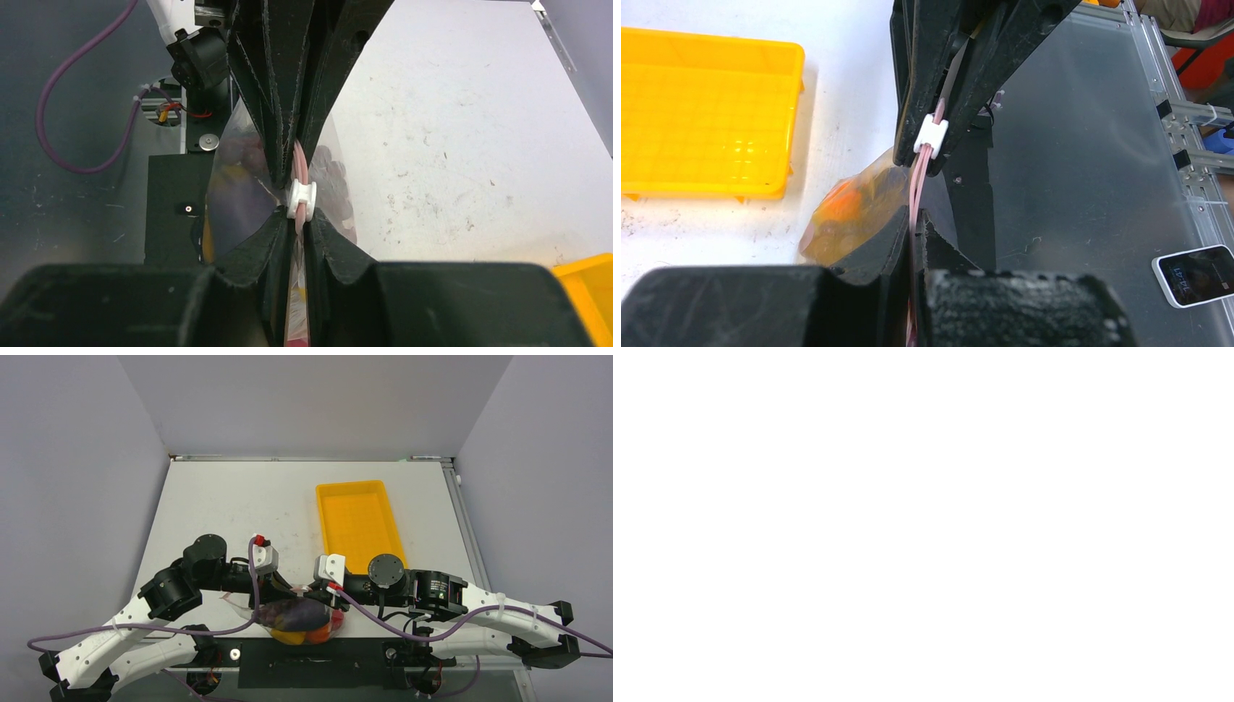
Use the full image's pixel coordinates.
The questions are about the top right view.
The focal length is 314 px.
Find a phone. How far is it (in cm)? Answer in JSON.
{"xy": [1195, 274], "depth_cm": 47.9}
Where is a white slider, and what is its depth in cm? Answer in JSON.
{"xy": [930, 135], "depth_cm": 12.4}
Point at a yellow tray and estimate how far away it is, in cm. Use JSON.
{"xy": [700, 108], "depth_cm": 46.7}
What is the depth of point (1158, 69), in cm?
69.1
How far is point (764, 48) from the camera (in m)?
0.47
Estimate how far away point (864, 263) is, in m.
0.08
